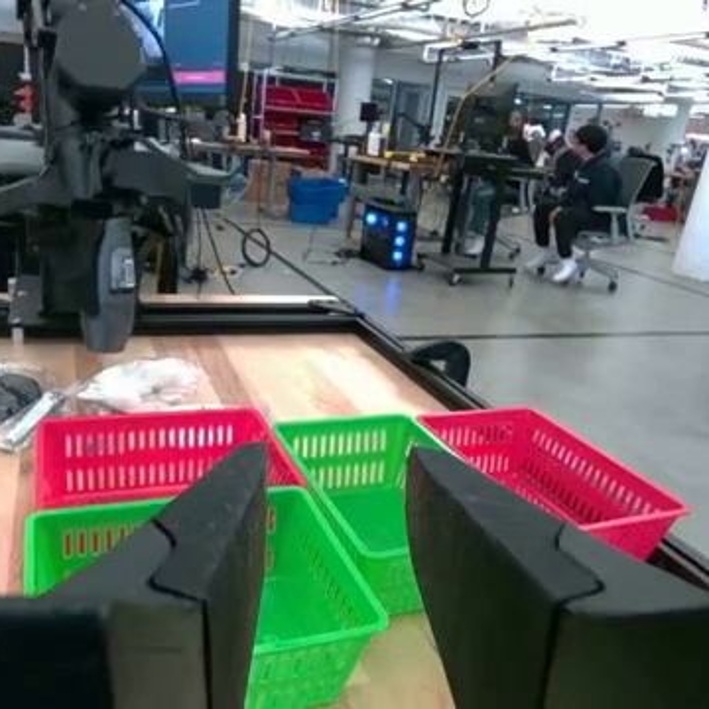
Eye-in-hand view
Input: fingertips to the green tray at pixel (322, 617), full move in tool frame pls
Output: 13 mm to the right, 193 mm down and 173 mm forward.
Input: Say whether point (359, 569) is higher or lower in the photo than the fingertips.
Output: Lower.
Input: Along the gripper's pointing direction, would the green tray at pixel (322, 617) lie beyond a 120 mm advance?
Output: Yep.
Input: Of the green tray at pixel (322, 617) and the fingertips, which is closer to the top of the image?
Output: The fingertips.
